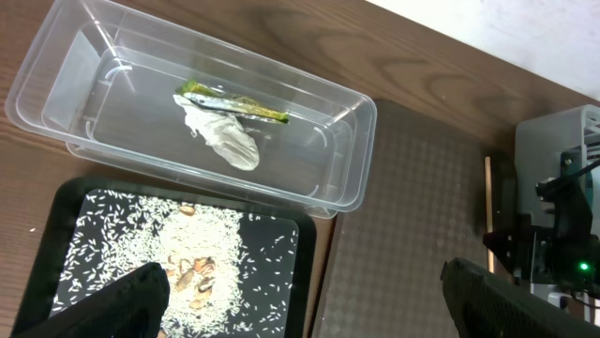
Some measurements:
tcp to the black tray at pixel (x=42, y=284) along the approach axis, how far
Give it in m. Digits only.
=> 0.146
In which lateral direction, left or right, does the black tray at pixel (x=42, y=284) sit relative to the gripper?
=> left
